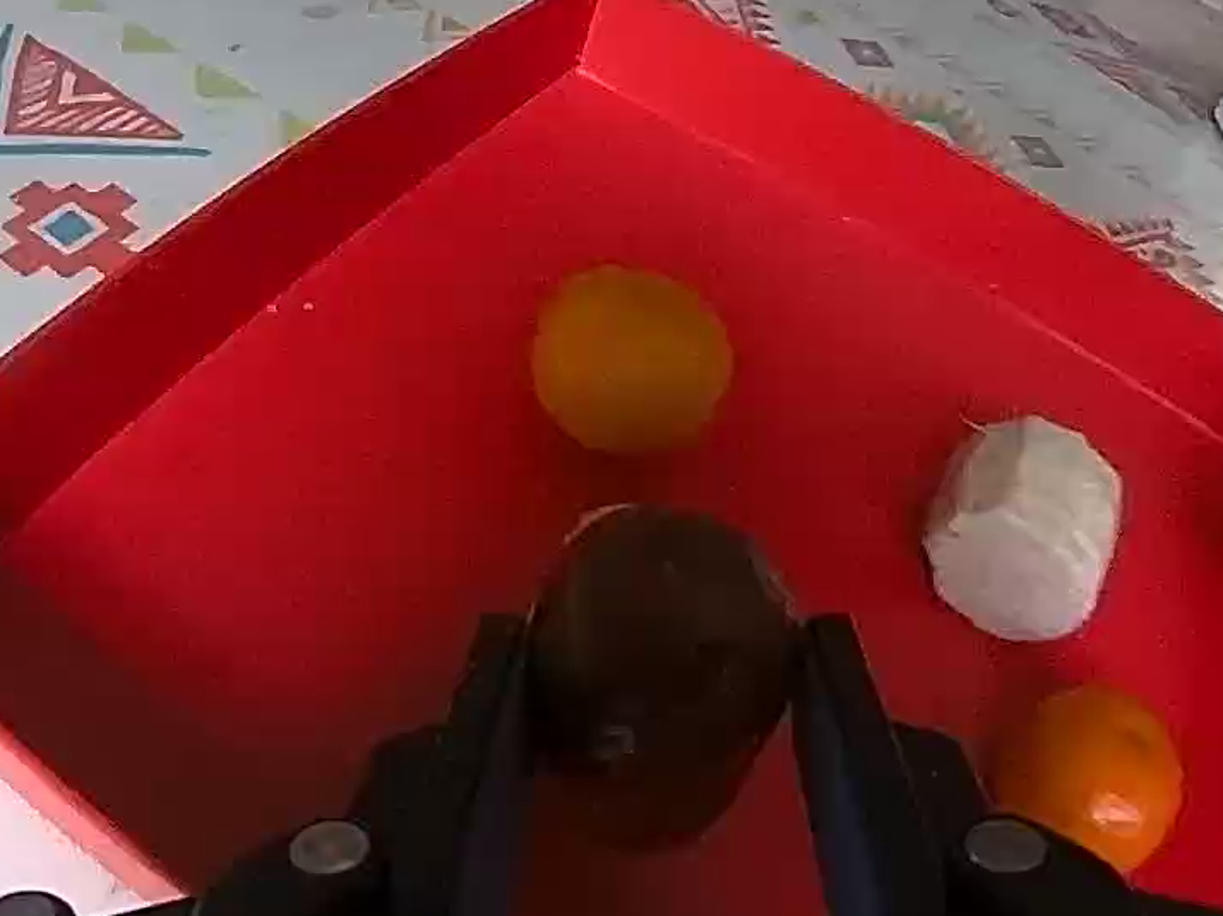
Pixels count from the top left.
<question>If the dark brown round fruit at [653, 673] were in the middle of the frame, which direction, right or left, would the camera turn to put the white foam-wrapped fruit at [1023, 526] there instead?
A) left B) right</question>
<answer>B) right</answer>
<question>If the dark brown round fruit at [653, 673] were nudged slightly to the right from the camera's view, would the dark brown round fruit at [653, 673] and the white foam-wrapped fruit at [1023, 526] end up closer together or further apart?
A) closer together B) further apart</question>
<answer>A) closer together</answer>
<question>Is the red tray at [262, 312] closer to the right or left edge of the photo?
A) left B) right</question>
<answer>A) left</answer>
